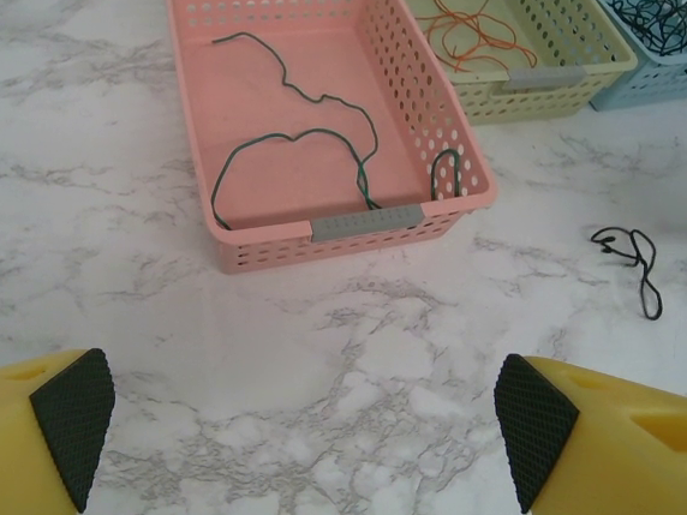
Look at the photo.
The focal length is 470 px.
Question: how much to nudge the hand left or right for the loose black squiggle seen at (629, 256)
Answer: right by 29.6 centimetres

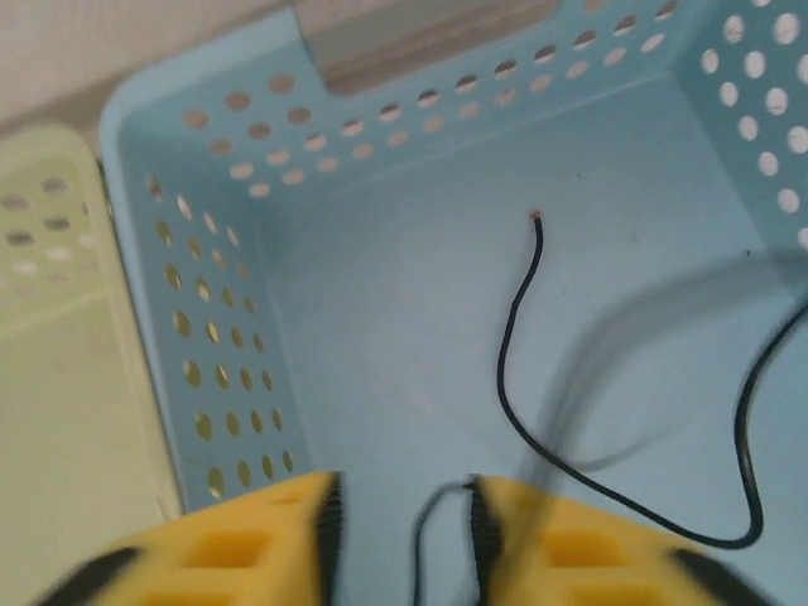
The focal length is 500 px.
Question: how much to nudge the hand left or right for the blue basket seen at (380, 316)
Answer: left by 1.1 centimetres

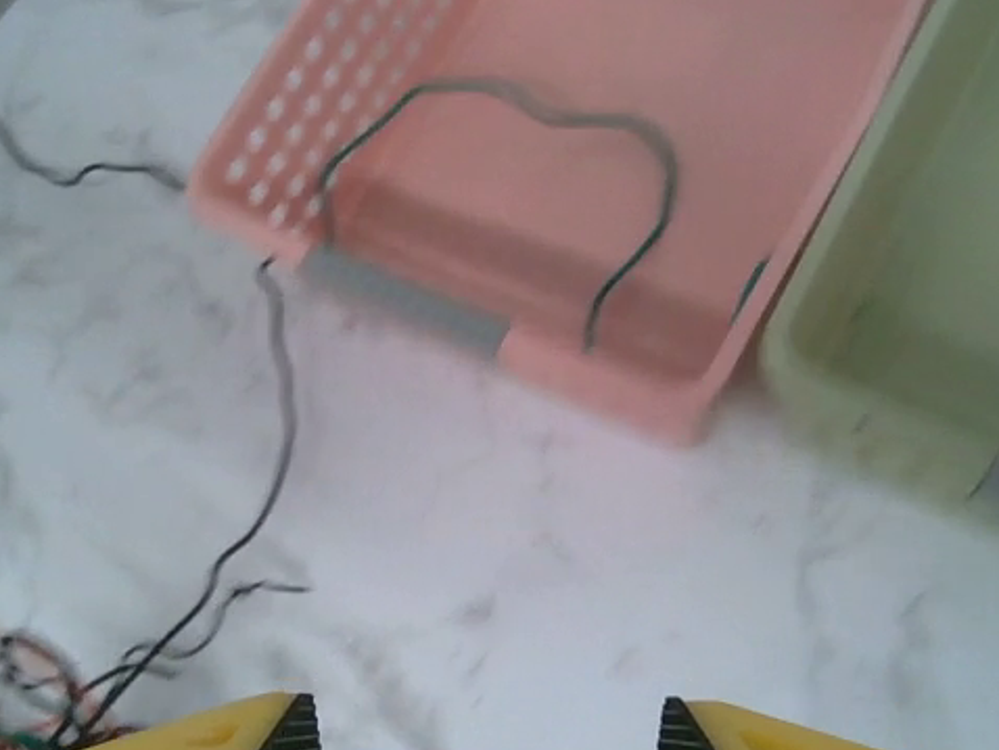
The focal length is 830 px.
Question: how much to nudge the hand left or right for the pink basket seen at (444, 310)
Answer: left by 1.5 centimetres

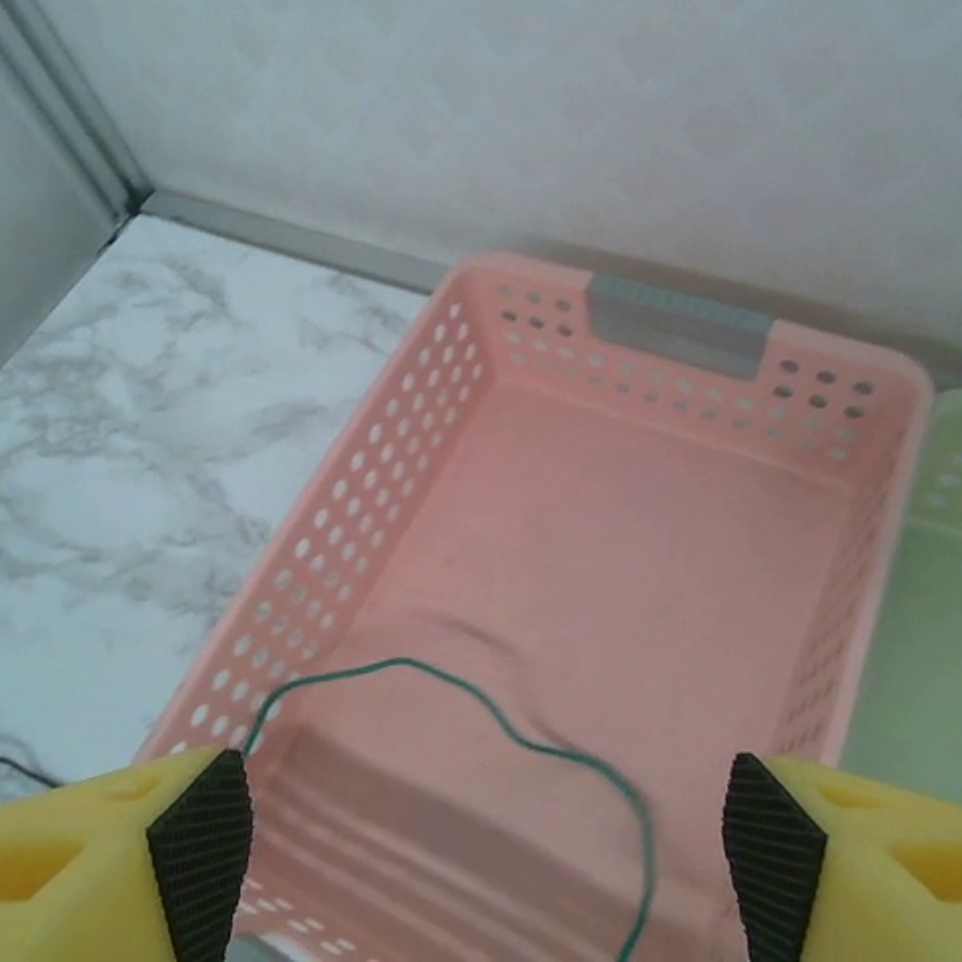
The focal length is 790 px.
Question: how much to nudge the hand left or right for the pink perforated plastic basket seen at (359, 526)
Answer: left by 5.8 centimetres

